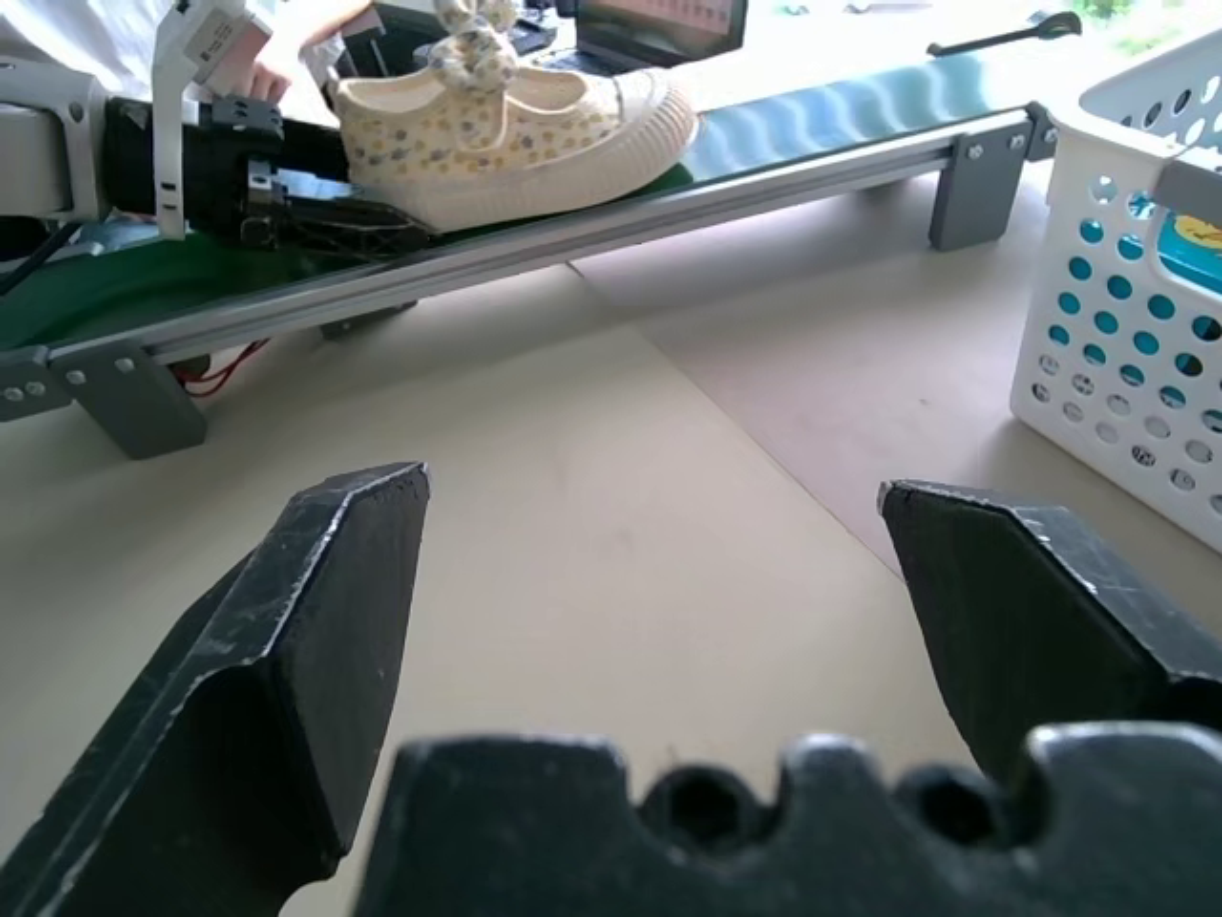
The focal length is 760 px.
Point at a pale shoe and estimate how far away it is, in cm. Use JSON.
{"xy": [461, 153], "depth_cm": 32.4}
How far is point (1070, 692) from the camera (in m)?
0.07
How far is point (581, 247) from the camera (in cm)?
35.5
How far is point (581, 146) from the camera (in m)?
0.33
